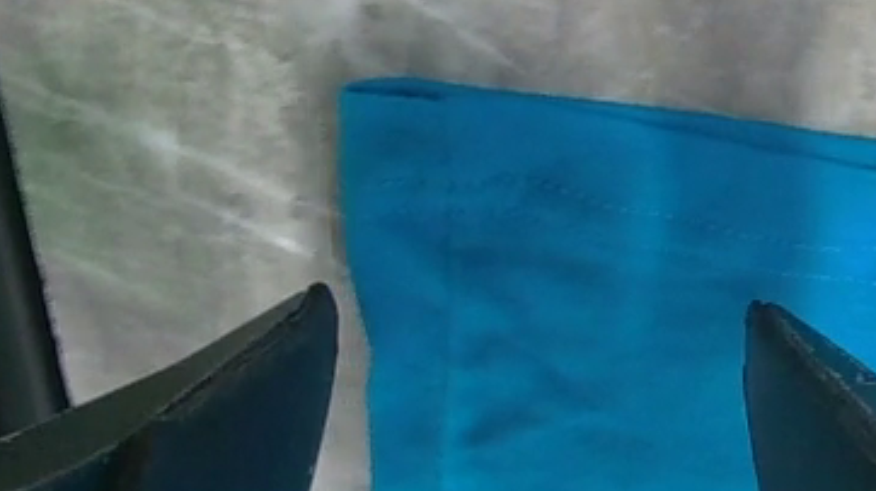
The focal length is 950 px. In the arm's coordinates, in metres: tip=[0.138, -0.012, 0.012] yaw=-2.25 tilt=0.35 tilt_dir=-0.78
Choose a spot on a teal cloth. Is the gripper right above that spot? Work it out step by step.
Teal cloth: pixel (565, 257)
Spot straight below the gripper: (537, 284)
Error right in the image ≈ 0.005 m
Error up in the image ≈ 0.005 m
Image right, in the arm's axes = (cos(yaw), sin(yaw)) = (cos(-2.25), sin(-2.25)) = (-0.628, -0.778)
Image up, in the arm's axes = (-sin(yaw), cos(yaw)) = (0.778, -0.628)
Move = error right · image right + error up · image up = 0.005 · (-0.628, -0.778) + 0.005 · (0.778, -0.628) = (0.001, -0.007) m
Goal = tip + move = (0.138, -0.012) + (0.001, -0.007) = (0.139, -0.019) m
Distance to move = √(0.001² + (-0.007)²) = 0.007 m
Lined up (within 0.02 m)? 0.007 < 0.02, so yes
